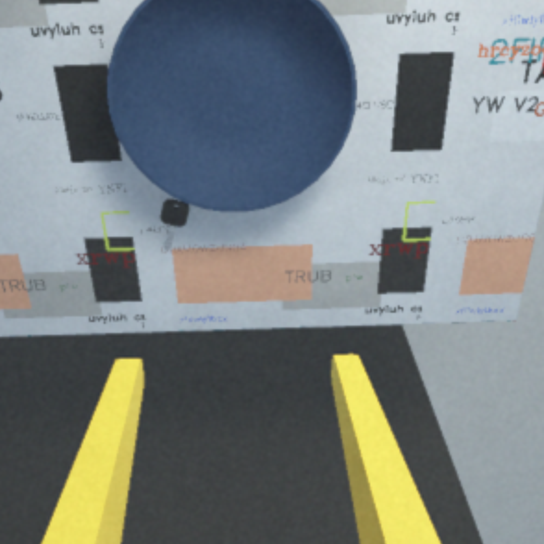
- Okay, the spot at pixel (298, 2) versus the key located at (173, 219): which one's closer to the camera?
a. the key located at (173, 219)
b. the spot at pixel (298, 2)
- b.
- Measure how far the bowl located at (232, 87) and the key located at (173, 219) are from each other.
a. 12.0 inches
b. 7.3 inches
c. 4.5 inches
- c.
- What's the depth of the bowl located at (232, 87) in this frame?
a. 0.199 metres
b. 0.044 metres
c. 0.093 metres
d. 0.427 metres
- d.
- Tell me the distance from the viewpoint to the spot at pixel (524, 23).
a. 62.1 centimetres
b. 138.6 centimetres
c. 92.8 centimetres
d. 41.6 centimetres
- d.
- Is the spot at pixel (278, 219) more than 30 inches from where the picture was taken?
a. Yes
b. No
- b.
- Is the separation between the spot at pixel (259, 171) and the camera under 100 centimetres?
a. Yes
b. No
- a.
